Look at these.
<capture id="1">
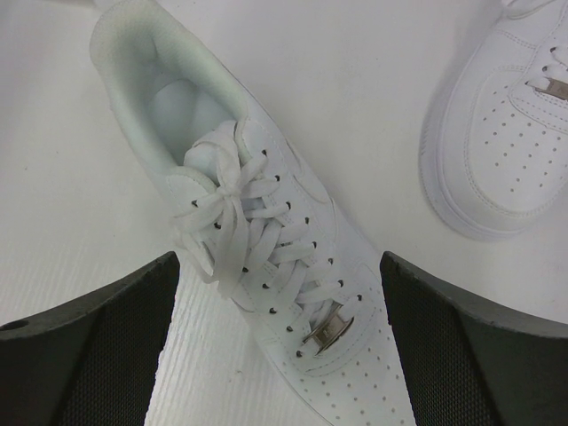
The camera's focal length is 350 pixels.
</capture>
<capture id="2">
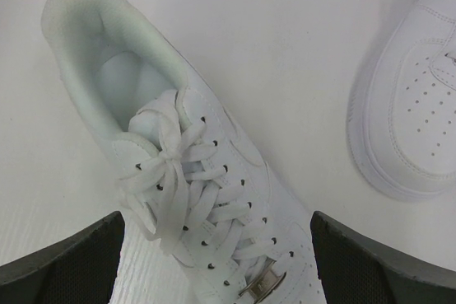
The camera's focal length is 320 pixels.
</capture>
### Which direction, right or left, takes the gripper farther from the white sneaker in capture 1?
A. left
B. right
A

